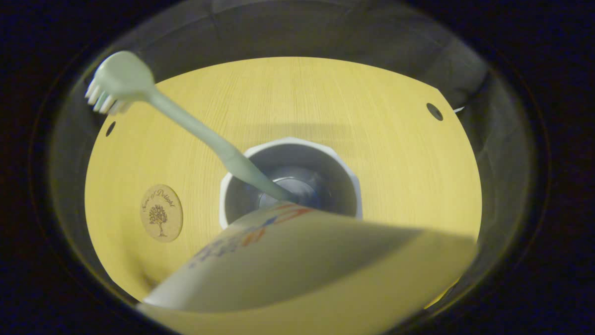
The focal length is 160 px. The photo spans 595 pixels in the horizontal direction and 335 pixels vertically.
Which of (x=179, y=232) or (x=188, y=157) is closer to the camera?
(x=179, y=232)

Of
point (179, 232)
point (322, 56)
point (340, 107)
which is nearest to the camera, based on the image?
point (179, 232)

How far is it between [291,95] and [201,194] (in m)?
0.198

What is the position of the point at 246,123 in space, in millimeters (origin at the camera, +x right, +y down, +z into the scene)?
(-67, -67, 197)

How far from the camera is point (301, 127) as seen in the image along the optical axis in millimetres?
197

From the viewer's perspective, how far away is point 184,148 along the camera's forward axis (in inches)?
7.13

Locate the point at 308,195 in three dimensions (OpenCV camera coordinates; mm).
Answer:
(11, 31, 151)

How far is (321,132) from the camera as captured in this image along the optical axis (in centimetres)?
19.6

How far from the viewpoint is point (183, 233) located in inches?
5.73

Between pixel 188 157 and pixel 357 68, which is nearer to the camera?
pixel 188 157

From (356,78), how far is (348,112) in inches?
4.48

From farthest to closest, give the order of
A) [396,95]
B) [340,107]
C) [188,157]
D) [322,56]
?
[322,56] → [396,95] → [340,107] → [188,157]

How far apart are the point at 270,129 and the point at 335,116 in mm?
90

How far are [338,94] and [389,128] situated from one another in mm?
98

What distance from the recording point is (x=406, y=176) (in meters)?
0.184

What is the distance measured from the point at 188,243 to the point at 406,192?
29.2cm

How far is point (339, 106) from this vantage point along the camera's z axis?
0.701 feet

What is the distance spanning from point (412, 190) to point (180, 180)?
1.034ft

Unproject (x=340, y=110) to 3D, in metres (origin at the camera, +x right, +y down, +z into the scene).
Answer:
(0.062, -0.094, 0.211)

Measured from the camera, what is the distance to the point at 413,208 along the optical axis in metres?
0.170

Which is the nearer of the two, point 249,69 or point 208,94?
point 208,94

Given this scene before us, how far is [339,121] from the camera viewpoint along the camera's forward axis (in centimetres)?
20.4

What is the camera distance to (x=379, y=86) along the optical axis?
24.2 centimetres
